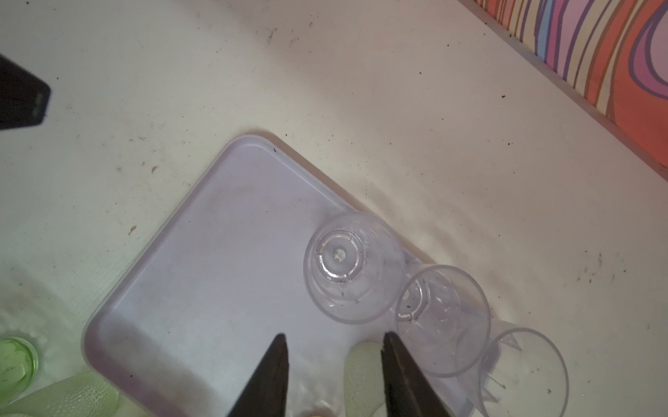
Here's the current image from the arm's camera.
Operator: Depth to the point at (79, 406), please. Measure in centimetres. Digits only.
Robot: 21.9
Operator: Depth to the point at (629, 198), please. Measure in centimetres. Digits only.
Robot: 36.3
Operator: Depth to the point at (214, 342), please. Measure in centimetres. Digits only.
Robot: 27.9
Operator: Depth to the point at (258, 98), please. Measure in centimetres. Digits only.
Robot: 30.4
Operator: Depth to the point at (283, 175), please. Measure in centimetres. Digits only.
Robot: 29.9
